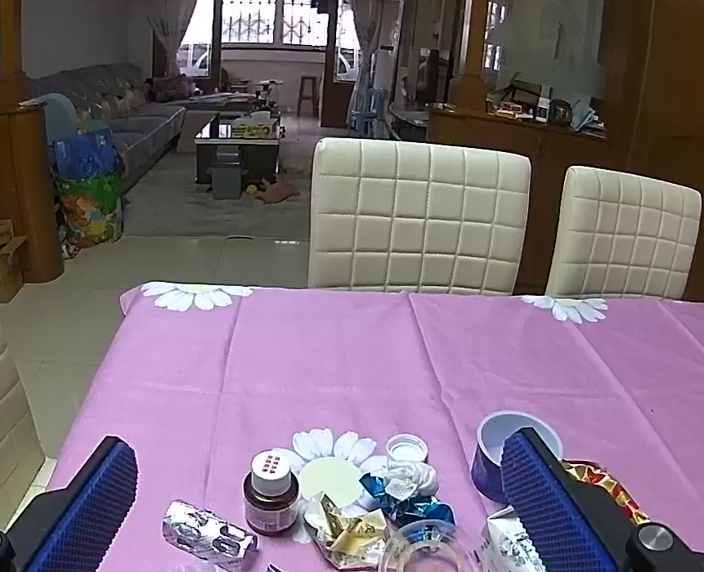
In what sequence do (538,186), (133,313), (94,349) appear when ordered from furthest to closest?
(538,186)
(94,349)
(133,313)

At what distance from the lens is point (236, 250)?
2.64 meters

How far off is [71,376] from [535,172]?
2.10 m

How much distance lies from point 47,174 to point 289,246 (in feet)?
4.42

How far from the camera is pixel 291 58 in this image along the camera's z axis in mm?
5100

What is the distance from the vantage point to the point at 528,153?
6.880ft

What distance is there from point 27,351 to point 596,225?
194.4 centimetres

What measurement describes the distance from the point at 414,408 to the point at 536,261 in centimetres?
191.7

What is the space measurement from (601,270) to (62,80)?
13.734ft

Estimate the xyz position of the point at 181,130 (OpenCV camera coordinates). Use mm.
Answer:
(-1632, -1526, 4529)

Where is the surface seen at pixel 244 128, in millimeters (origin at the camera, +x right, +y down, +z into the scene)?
(-734, -1100, 3330)

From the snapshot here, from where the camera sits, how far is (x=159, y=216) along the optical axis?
117.84 inches

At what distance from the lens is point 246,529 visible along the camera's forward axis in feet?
1.24

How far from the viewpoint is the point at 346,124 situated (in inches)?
211.32

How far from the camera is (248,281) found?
7.695ft

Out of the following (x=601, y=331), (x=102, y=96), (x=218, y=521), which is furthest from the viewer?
(x=102, y=96)

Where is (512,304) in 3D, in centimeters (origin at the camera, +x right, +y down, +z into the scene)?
(25.8, 2.8, 78.2)

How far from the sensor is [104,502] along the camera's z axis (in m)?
0.09

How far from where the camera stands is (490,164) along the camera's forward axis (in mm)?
859

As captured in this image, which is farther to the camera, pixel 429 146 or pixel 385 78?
pixel 385 78

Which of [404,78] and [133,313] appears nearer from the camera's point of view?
[133,313]

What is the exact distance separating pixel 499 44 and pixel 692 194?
176.6 cm
